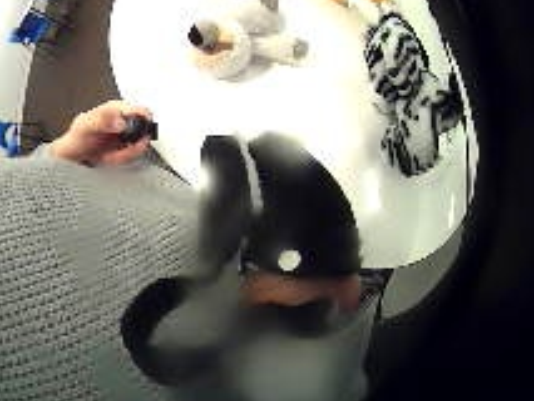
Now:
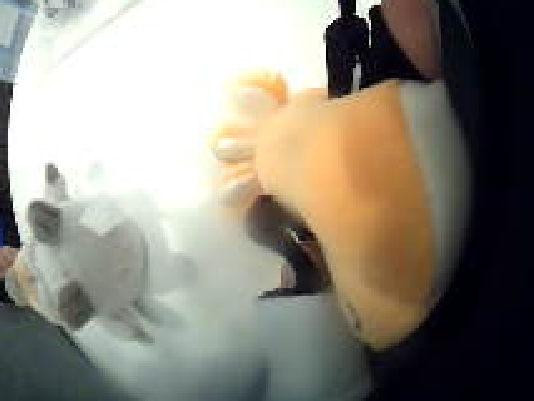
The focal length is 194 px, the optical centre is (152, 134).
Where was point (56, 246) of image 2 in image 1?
out of view
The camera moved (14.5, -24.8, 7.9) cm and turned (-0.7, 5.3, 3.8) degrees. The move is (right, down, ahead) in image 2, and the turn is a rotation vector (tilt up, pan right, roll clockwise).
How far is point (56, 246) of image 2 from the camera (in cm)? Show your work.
In image 1: out of view, so can't triangulate
Estimated depth ≈ 10.7 cm
